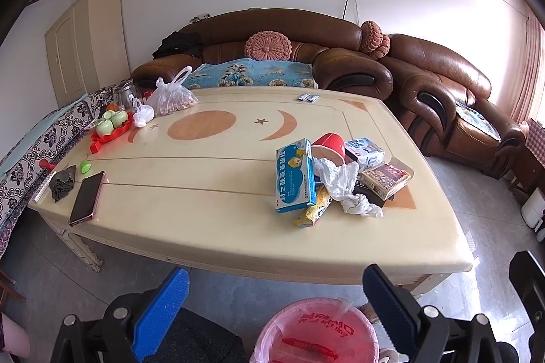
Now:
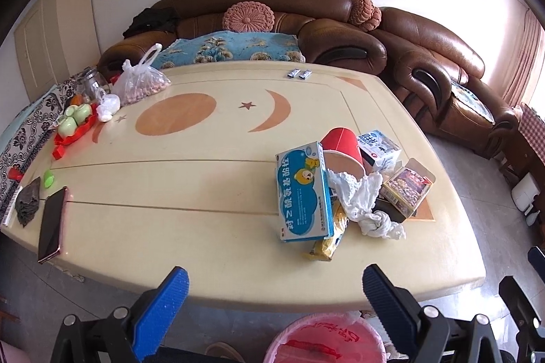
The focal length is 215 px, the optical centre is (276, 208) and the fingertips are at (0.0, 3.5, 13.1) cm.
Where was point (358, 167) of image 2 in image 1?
[338, 157]
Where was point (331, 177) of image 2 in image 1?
[316, 163]
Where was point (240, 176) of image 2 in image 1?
[249, 170]
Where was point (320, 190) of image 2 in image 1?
[305, 170]
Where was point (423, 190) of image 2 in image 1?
[399, 179]
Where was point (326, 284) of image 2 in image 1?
[310, 247]
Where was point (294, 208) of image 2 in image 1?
[286, 185]
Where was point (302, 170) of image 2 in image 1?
[293, 158]
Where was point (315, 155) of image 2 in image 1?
[303, 147]
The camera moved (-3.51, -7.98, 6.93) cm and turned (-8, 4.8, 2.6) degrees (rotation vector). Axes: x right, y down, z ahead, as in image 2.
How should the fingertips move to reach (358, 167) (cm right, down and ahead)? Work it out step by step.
Same point in image 1: (338, 157)
Lens distortion: small
With the camera's turn undone = (338, 157) rotated by (8, -4.8, -2.6) degrees = (318, 123)
Disparity in y = 123 - 167 = -44 px
Pixels from centre = 123 - 208 = -85 px
Depth = (focal length × move down - pixels from centre × move ahead) / disparity = (215 × (-7.98) - (-85) × 6.93) / (-44) = (-1715.7 - (-589.05)) / (-44) = -1126.65 / (-44) = 25.6 cm
Right of the camera ≈ 10.4 cm
Down from the camera ≈ -5.2 cm
From the fingertips = (right, down, depth) - fingertips = (10.4, -5.2, 25.6) - (0.0, 3.5, 13.1) = (10.4, -8.7, 12.5) cm
Is that point where the fingertips would close? no
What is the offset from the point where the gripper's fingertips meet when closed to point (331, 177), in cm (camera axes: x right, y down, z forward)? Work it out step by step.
Same point in image 1: (316, 163)
Lens distortion: small
With the camera's turn undone = (316, 163) rotated by (8, -4.8, -2.6) degrees = (296, 130)
Disparity in y = 130 - 177 = -47 px
Pixels from centre = 130 - 208 = -78 px
Depth = (focal length × move down - pixels from centre × move ahead) / disparity = (215 × (-7.98) - (-78) × 6.93) / (-47) = (-1715.7 - (-540.54)) / (-47) = -1175.16 / (-47) = 25.0 cm
Right of the camera ≈ 6.6 cm
Down from the camera ≈ -3.8 cm
From the fingertips = (right, down, depth) - fingertips = (6.6, -3.8, 25.0) - (0.0, 3.5, 13.1) = (6.6, -7.3, 11.9) cm
Is that point where the fingertips would close? no
